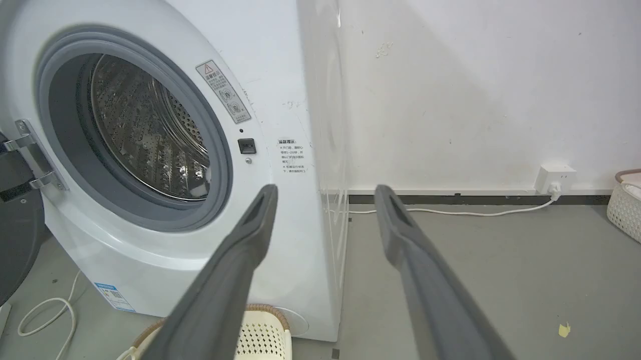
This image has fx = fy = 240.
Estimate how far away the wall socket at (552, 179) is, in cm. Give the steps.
True size ≈ 11.9 cm
Edges: (536, 179), (575, 179)
Size in the image = 575 - 536 = 39 px
Depth = focal length · true size / size in the image = 240 · 11.9 / 39 = 73.2 cm
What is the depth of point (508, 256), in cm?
69.2
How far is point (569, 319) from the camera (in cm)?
52.2
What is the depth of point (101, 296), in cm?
71.0
